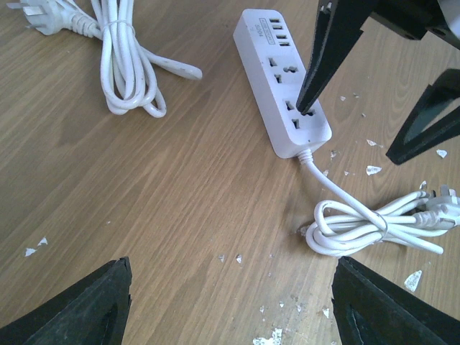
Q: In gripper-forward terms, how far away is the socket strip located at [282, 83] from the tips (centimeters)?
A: The socket strip located at [282, 83]: 20.9 cm.
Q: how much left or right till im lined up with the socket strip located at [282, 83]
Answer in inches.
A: About 2.0 in to the right.
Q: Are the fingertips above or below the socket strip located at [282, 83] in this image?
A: The fingertips appear below the socket strip located at [282, 83] in the image.
